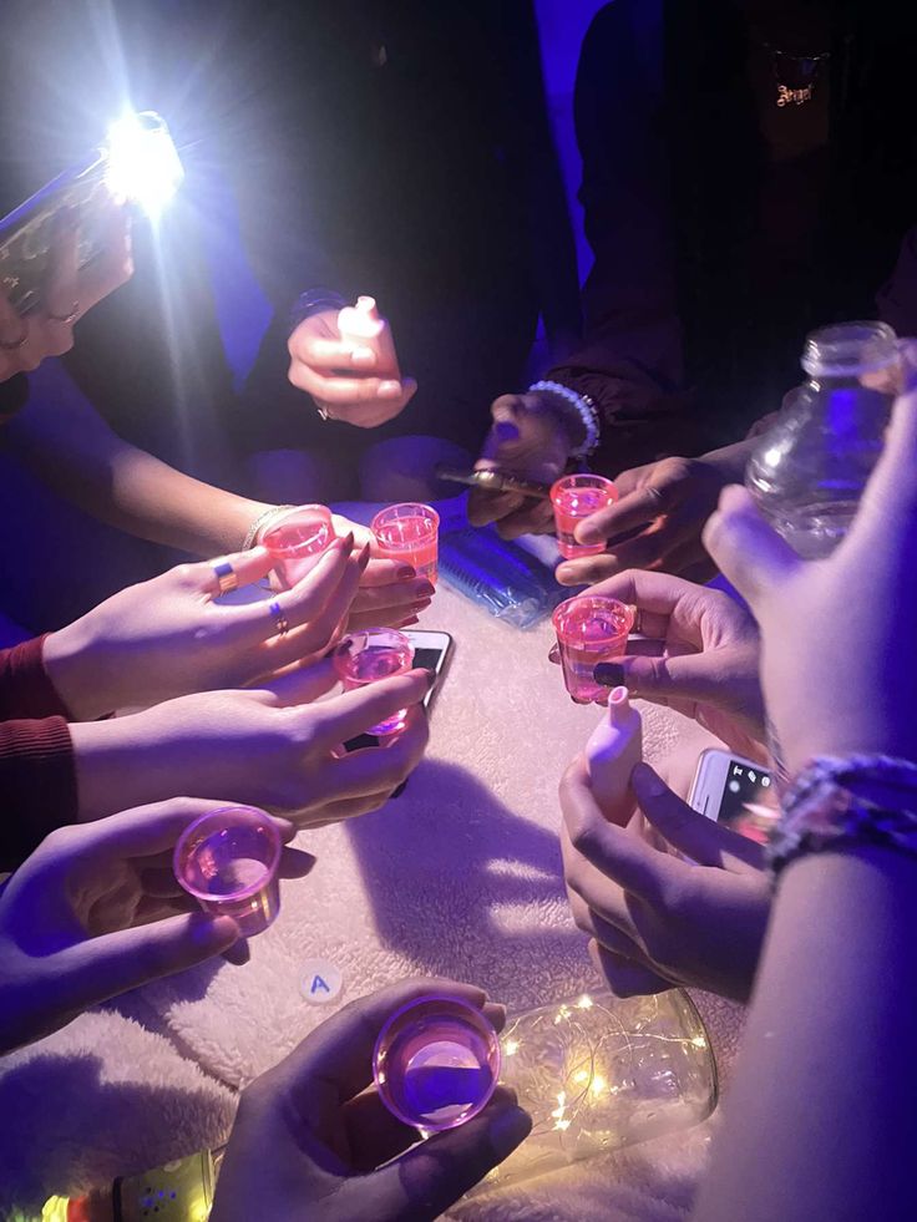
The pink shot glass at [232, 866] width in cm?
I'd put it at 4.9cm.
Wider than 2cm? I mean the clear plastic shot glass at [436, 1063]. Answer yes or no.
Yes
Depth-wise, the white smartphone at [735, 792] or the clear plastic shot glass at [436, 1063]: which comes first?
Going with the clear plastic shot glass.
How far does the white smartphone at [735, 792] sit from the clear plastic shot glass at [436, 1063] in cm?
19.5cm
